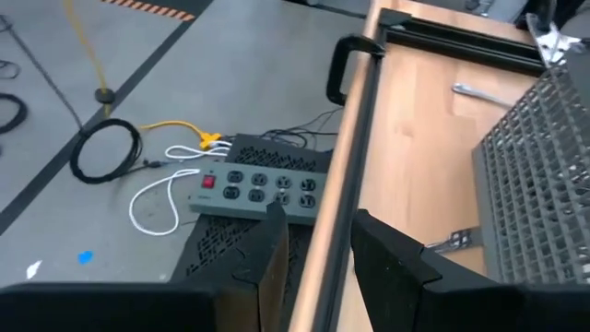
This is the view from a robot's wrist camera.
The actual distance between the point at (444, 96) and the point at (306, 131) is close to 1.03 m.
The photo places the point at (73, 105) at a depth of 1.44 m.
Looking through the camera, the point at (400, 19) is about 0.55 m away.
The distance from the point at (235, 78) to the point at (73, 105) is 0.80 m.
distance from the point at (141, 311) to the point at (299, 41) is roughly 2.05 m
